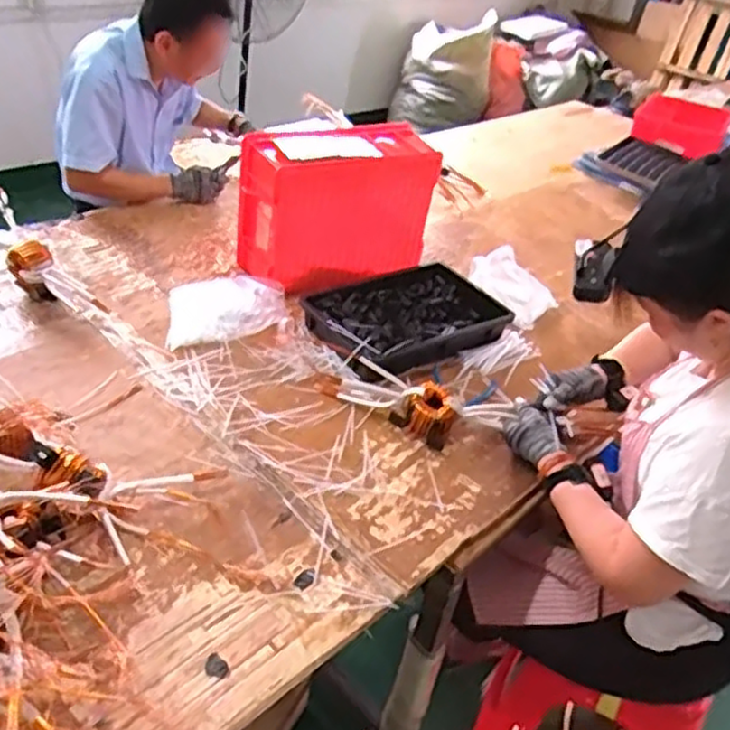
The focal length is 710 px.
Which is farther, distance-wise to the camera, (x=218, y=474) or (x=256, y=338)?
(x=256, y=338)

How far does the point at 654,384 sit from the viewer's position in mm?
1104

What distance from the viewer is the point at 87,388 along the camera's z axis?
1.17 meters

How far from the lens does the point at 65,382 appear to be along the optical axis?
119.3 cm

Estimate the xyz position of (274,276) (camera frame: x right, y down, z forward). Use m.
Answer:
(-0.186, -0.181, 1.456)

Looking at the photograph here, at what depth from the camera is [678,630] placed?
3.373 ft

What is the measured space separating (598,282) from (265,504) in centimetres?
54.6

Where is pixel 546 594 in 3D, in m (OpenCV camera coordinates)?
(0.293, 0.370, 1.146)

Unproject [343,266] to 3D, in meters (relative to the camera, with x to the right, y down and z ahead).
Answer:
(-0.044, -0.206, 1.477)

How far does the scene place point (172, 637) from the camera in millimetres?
833

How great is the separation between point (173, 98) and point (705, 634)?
5.271ft

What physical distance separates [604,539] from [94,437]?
75.8 centimetres

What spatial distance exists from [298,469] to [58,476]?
13.37 inches

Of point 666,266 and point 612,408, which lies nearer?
point 666,266

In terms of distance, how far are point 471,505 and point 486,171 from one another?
142.0 cm

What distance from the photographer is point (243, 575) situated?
91.0 centimetres

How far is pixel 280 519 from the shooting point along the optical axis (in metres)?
0.99

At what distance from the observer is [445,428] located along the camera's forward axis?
45.50 inches

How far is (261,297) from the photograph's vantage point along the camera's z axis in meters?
1.34

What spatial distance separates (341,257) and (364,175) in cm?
17.2

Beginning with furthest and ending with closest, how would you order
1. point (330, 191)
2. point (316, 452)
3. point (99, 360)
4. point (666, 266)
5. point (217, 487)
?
point (330, 191) > point (99, 360) > point (316, 452) > point (217, 487) > point (666, 266)

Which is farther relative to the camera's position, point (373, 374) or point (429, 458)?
point (373, 374)

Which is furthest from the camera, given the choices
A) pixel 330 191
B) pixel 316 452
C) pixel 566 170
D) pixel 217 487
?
pixel 566 170
